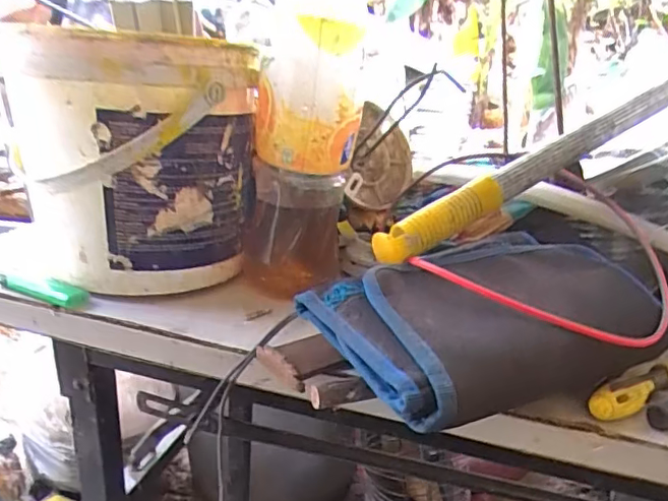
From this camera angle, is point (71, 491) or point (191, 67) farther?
point (71, 491)

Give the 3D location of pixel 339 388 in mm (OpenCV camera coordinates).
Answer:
(3, 85, 340)

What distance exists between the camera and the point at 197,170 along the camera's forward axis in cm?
43.6

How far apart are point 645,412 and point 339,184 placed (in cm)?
28.0

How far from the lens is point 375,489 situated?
761mm

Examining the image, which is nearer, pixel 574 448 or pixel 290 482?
pixel 574 448

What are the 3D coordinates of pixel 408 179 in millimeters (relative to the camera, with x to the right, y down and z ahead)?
(74, -69, 580)

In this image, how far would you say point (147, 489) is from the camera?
3.983 feet

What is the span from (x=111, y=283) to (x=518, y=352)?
0.304 meters

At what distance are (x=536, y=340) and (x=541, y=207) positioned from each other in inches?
7.52

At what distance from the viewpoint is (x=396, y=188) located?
1.895ft

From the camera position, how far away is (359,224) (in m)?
0.560

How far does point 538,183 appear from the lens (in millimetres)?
483

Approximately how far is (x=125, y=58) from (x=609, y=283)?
365mm

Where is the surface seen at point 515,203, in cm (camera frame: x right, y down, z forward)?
(15.6, -3.8, 49.4)

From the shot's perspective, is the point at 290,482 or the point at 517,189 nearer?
the point at 517,189

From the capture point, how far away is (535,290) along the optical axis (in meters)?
0.382

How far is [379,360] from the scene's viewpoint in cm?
31.7

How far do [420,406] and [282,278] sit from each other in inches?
8.42

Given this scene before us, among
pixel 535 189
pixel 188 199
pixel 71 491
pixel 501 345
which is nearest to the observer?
pixel 501 345

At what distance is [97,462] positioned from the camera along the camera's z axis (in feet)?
1.674

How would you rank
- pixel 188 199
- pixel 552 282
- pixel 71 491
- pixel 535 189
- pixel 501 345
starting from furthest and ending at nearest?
pixel 71 491 → pixel 535 189 → pixel 188 199 → pixel 552 282 → pixel 501 345

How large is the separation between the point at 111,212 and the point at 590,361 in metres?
0.345
